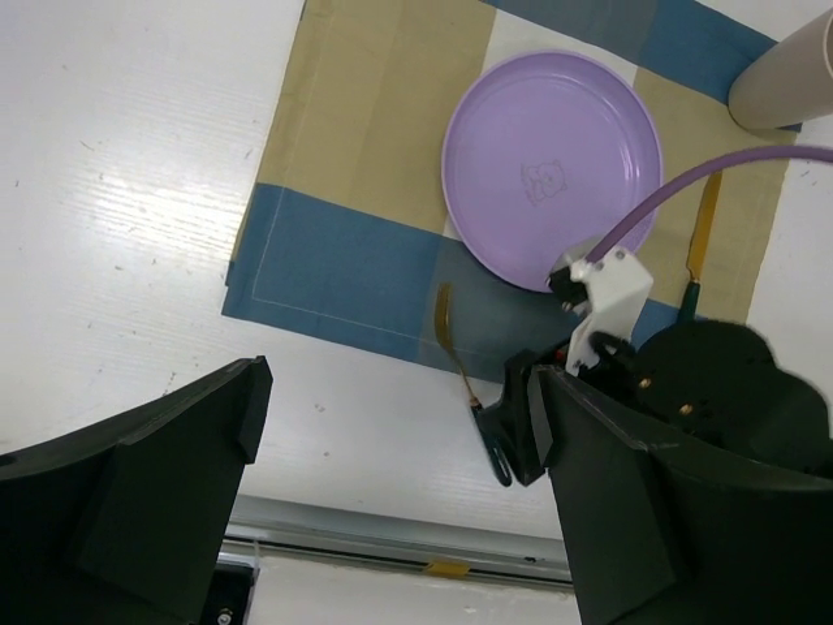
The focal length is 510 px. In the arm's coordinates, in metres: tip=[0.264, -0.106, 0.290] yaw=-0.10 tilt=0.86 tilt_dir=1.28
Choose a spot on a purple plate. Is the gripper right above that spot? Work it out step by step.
Purple plate: at (551, 150)
Spot straight below the gripper: (336, 323)
Error right in the picture ≈ 0.184 m
Error up in the picture ≈ 0.151 m
Picture right, in the arm's axes = (cos(yaw), sin(yaw)) = (cos(-0.10), sin(-0.10)) = (0.995, -0.100)
Picture up, in the arm's axes = (-sin(yaw), cos(yaw)) = (0.100, 0.995)
Move = error right × picture right + error up × picture up = 0.184 × (0.995, -0.100) + 0.151 × (0.100, 0.995) = (0.198, 0.132) m
Goal = tip + move = (0.264, -0.106) + (0.198, 0.132) = (0.462, 0.026) m
Distance to move = √(0.198² + 0.132²) = 0.238 m
Lined up (within 0.02 m)? 0.238 ≥ 0.02, so no
